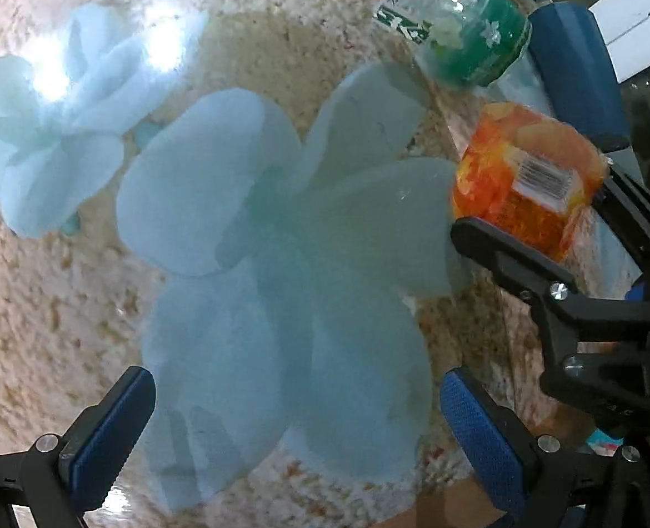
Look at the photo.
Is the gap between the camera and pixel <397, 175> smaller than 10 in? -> Yes.
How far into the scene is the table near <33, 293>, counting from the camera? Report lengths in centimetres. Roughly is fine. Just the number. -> 11
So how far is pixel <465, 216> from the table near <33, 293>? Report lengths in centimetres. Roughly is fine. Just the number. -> 18
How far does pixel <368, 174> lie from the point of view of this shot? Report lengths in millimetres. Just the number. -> 155
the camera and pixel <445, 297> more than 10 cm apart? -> Yes.
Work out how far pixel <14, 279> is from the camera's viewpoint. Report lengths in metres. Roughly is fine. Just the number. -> 0.11
